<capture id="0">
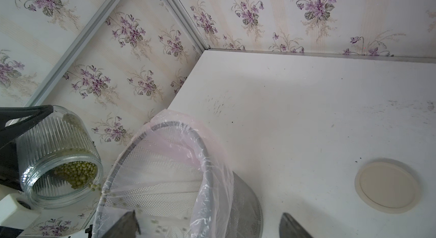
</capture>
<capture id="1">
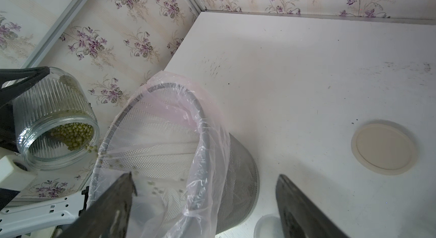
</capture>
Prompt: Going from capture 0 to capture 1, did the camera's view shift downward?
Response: yes

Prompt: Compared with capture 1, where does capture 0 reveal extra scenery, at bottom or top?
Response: top

